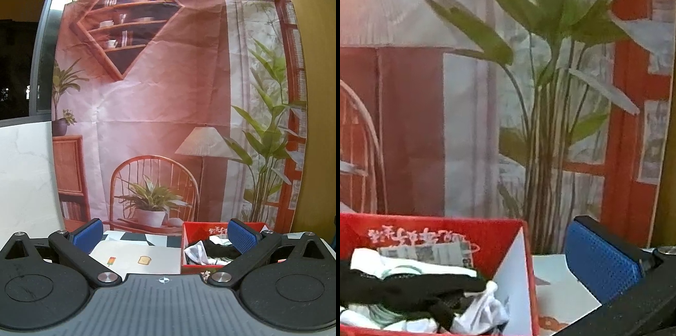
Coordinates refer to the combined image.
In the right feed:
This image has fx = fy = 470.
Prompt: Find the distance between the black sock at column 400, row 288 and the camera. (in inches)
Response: 20.3 inches.

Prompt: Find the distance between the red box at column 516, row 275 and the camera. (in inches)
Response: 23.1 inches.

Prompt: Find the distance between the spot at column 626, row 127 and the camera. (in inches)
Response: 32.8 inches.

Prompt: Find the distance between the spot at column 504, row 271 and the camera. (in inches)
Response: 25.2 inches.

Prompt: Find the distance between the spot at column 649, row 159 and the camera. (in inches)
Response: 33.6 inches.

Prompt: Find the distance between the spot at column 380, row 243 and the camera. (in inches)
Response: 25.4 inches.

